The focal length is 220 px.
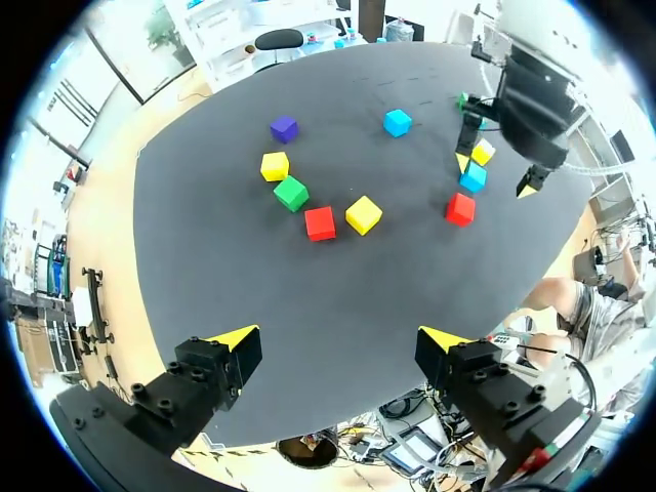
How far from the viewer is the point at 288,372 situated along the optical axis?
0.761 ft

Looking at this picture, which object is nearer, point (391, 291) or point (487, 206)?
point (391, 291)

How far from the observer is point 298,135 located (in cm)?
30.5

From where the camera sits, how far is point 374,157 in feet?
0.95

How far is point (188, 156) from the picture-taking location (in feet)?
1.02

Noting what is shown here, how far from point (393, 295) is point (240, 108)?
43.7 cm

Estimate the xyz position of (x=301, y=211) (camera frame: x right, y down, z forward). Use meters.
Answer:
(-0.047, -0.051, 0.276)

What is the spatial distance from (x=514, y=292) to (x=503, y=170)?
216mm

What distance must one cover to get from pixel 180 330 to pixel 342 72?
56.9cm

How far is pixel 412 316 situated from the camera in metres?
0.24

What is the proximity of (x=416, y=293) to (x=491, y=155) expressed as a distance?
25.6 cm

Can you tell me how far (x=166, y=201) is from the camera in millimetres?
293

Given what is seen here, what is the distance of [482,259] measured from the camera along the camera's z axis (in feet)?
0.83

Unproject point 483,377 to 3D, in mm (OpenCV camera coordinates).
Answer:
(50, 43, 52)

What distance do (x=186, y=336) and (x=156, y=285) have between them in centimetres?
10.5

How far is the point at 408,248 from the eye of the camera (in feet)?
0.85

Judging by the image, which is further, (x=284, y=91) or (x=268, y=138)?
(x=284, y=91)

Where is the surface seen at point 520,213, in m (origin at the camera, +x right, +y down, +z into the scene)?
(0.311, -0.063, 0.267)

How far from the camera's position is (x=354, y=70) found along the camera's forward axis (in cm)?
34.8

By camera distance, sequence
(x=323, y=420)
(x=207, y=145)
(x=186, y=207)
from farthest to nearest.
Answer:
1. (x=207, y=145)
2. (x=186, y=207)
3. (x=323, y=420)

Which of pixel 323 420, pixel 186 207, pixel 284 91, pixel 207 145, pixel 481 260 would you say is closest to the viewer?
pixel 323 420

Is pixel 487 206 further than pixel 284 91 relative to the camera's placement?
No

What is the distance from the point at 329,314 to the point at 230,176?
9.94 inches
